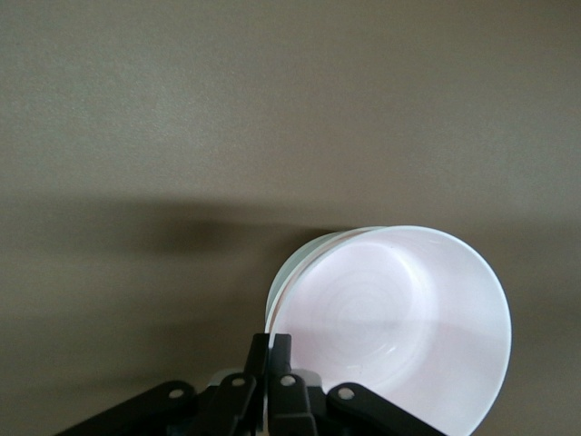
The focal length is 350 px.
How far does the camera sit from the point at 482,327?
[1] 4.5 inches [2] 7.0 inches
2
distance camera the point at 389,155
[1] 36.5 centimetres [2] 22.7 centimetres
2
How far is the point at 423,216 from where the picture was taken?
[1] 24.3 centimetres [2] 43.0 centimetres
1
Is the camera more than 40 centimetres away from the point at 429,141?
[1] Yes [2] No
2
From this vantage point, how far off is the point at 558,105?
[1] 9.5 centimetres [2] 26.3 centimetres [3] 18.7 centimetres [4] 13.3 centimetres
2
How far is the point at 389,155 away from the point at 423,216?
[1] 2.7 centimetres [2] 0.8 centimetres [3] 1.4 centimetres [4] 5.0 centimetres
4
